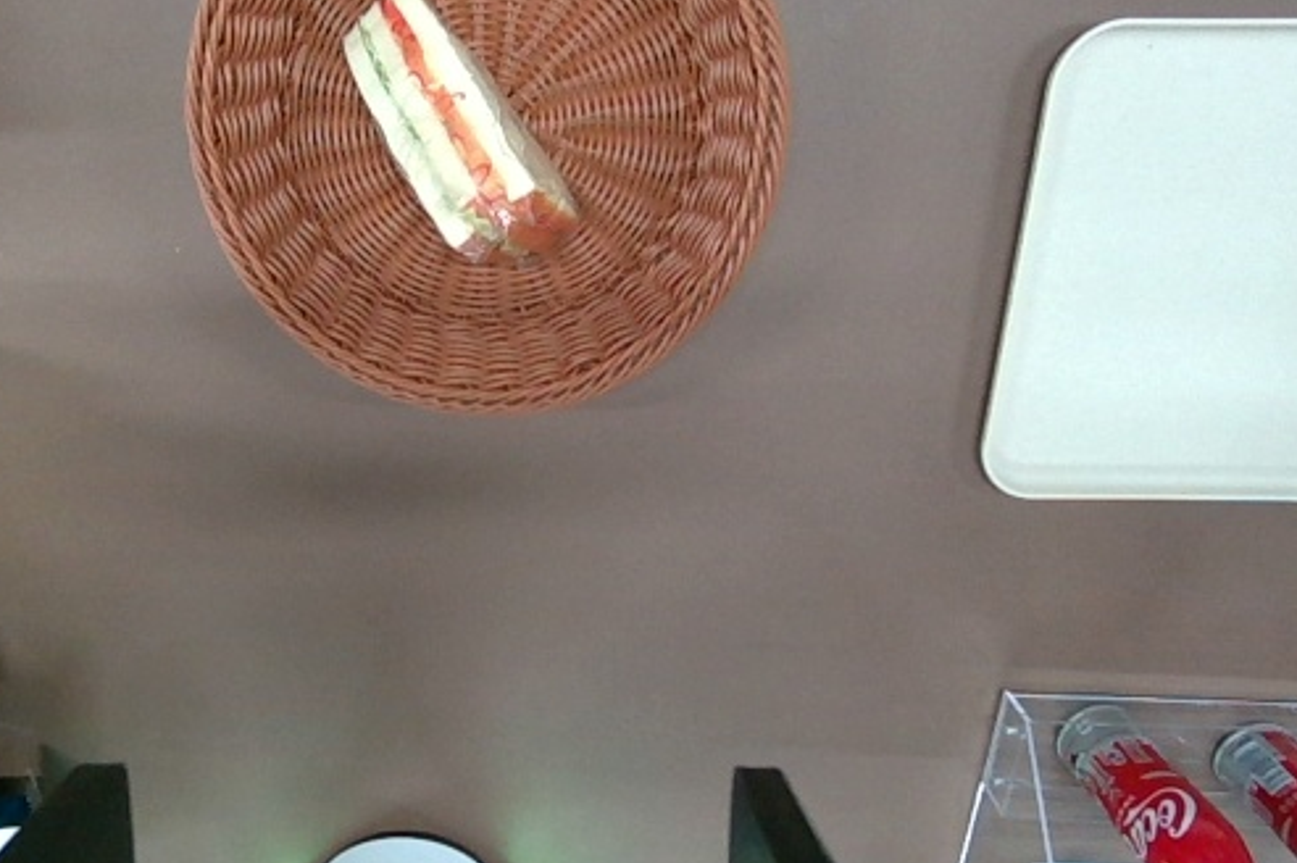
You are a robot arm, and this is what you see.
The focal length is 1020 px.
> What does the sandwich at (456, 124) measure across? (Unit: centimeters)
6 cm.
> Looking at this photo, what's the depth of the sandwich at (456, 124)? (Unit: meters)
0.45 m.
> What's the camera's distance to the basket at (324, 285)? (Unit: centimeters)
56 cm.
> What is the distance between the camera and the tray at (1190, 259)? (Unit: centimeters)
56 cm.
